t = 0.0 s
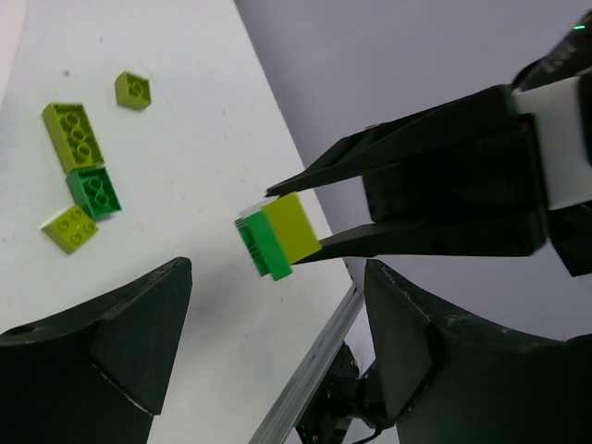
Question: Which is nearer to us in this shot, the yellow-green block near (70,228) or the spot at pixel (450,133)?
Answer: The spot at pixel (450,133)

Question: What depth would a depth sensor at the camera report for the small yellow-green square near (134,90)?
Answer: 41.7 cm

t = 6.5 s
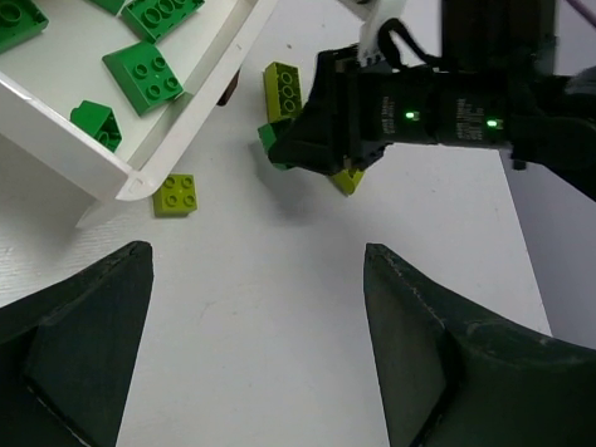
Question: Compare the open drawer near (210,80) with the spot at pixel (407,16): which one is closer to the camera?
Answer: The open drawer near (210,80)

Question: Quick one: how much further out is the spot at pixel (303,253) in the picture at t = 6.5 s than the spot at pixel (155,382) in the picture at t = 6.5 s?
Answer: 11.8 cm

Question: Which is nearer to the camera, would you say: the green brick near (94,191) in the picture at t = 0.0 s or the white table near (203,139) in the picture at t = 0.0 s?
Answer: The green brick

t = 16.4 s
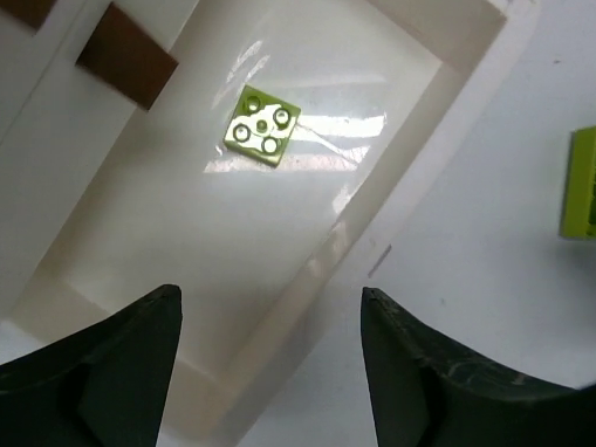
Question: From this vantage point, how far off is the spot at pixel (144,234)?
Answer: 26.8 cm

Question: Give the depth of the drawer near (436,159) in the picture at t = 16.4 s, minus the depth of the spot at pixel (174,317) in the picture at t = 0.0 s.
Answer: 7.6 cm

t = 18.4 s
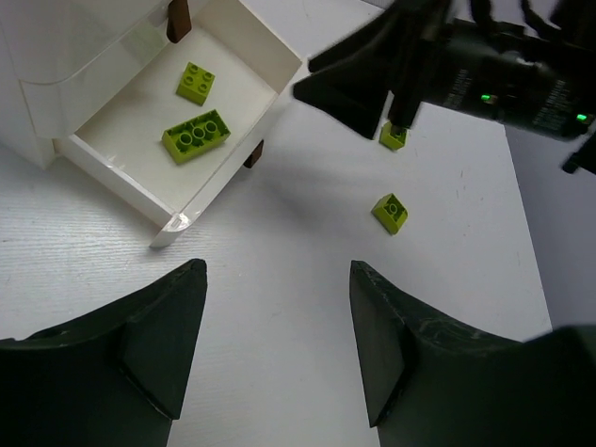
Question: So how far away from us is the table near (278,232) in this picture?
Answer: 43.8 cm

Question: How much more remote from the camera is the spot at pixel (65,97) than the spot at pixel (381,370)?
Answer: 15.0 cm

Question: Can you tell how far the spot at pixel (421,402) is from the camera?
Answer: 6.9 cm

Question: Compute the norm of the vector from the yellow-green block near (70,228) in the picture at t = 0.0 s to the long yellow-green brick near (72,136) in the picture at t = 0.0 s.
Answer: 9.0 cm

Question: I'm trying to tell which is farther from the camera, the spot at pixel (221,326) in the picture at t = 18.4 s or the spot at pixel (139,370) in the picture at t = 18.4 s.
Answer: The spot at pixel (221,326) in the picture at t = 18.4 s

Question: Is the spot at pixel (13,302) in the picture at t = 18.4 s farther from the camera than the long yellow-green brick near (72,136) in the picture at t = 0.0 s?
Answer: No

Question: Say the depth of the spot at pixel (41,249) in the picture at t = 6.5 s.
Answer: 35.8 cm

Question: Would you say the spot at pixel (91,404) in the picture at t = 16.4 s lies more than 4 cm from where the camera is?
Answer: Yes

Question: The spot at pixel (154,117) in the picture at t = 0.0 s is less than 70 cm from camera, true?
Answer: Yes

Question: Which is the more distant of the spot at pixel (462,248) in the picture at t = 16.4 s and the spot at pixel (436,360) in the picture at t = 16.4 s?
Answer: The spot at pixel (462,248) in the picture at t = 16.4 s

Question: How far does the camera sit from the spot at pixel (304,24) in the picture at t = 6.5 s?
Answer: 58.6 cm

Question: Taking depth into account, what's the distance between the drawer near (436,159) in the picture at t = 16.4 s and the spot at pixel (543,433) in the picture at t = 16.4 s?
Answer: 16.9 cm

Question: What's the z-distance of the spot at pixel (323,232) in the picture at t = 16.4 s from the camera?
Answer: 27.7 cm

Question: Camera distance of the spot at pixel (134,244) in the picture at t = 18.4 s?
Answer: 35.7 cm

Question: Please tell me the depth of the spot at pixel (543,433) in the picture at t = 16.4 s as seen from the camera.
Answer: 4.7 cm

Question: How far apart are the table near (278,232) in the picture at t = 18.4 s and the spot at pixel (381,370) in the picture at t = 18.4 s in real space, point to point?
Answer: 34.8 cm

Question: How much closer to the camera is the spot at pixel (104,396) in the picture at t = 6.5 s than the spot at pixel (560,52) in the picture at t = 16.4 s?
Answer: 17.3 cm

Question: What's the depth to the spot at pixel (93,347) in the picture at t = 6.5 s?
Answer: 10.3 cm

